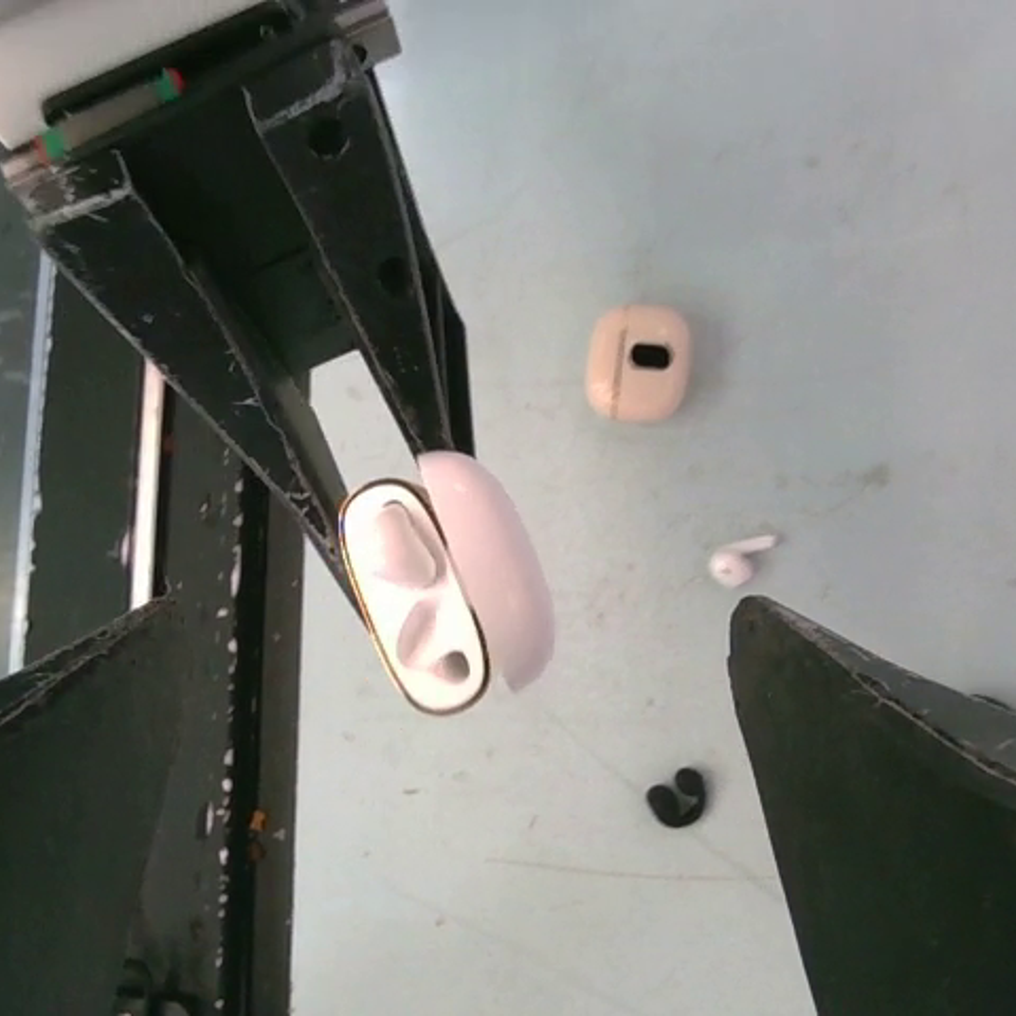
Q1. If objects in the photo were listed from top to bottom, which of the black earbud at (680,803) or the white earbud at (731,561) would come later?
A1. The black earbud

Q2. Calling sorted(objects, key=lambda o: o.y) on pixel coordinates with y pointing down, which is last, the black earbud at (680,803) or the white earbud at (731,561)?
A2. The black earbud

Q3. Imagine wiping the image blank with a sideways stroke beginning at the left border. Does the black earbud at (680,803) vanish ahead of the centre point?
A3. No

